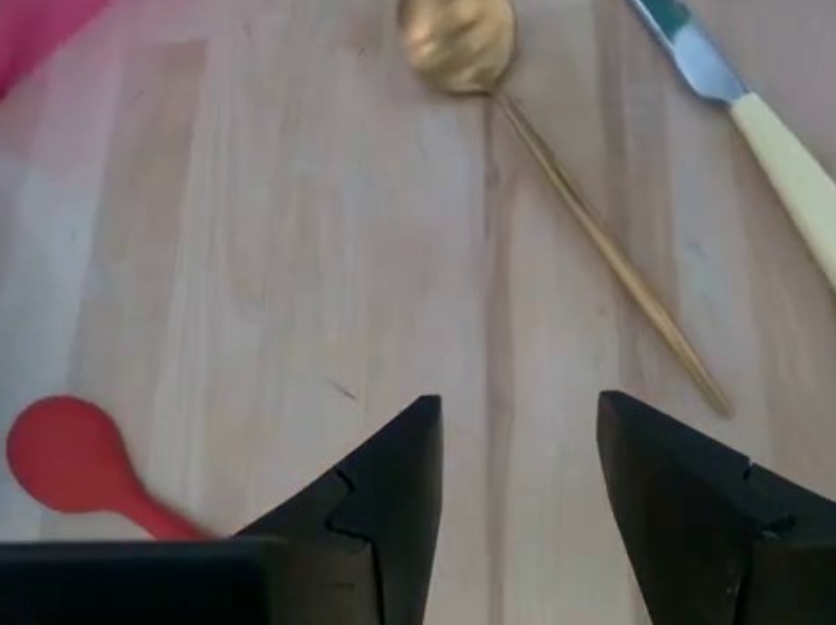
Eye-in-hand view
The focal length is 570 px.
**Question:** Splitting the image down the middle, would the left piece hold less or more of the cream knife @ (828, 228) than the right piece?
**Answer:** Less

**Question:** After rotating the photo 90 degrees counterclockwise, is the cream knife @ (828, 228) higher or lower than the gold spoon @ (458, 32)?
**Answer:** Higher

